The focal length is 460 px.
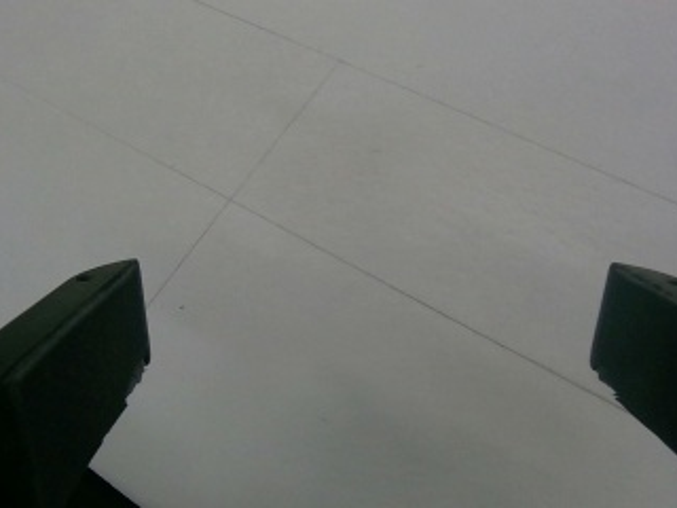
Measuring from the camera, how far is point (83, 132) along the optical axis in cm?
20.8

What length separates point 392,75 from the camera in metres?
0.224

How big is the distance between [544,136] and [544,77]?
0.036 meters

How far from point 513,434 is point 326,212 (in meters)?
0.108

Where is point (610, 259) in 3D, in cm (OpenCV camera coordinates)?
(10.9, 0.2, 18.7)

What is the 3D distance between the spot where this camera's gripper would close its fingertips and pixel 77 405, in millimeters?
66

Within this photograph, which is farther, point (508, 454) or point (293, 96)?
point (293, 96)

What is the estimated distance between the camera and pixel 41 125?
21.0cm

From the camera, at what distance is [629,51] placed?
23.3cm

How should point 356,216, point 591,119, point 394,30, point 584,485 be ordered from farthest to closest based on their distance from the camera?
point 394,30 > point 591,119 > point 356,216 > point 584,485

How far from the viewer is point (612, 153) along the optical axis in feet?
0.681

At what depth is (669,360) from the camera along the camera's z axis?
8.1cm

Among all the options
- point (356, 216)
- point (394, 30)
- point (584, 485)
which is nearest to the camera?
point (584, 485)

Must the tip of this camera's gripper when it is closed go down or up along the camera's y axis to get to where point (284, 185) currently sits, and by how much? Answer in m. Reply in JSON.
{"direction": "up", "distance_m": 0.036}

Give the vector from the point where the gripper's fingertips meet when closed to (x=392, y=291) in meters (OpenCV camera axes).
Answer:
(0.015, 0.008, 0.067)

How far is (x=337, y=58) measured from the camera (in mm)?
228

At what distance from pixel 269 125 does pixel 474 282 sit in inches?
4.50

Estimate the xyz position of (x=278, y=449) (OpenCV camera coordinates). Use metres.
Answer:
(-0.021, 0.066, 0.155)

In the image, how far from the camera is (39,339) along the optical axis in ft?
0.196

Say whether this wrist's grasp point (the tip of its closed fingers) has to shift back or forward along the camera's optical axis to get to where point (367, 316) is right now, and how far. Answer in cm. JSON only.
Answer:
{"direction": "forward", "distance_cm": 6.2}

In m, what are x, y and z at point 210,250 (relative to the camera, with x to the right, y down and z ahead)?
(-0.052, -0.001, 0.185)

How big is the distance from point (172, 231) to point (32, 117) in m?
0.097

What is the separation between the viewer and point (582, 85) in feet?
0.732

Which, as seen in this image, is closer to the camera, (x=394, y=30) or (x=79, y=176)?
(x=79, y=176)

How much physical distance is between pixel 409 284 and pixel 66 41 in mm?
214

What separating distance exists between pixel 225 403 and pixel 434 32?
7.99 inches
